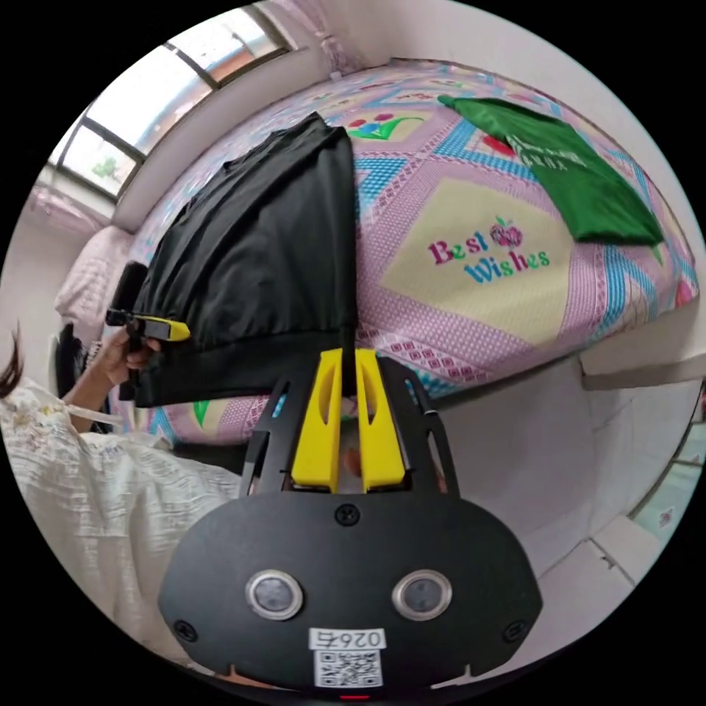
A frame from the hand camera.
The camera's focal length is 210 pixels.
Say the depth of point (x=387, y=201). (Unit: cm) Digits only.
28.6
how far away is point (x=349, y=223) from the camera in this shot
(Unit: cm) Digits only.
28.7
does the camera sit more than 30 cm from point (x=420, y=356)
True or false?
false
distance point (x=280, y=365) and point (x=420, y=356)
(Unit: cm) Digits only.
20.0
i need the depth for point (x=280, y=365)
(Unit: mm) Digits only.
300
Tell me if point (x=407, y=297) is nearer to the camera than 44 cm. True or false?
true
